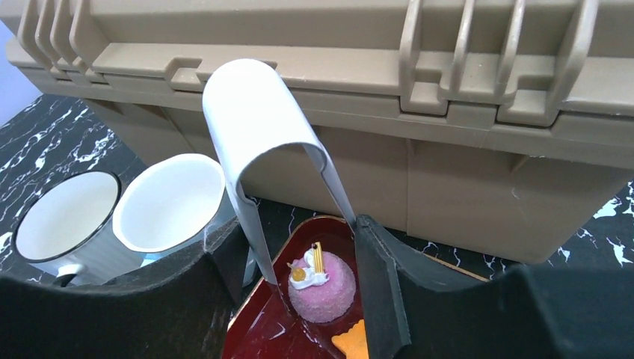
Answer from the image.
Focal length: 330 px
Suppose the camera were aimed squarely at the pink toy cake. Which way, left or right, should it pan to center the white mug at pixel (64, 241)?

Left

If this photo were rotated a full 360 degrees, would the white mug end up to the right or left of the pink toy cake?

Left

Calling sorted(objects, key=lambda o: o.y) on pixel coordinates with y pointing down, which is first, the pink toy cake or the white mug?

The white mug

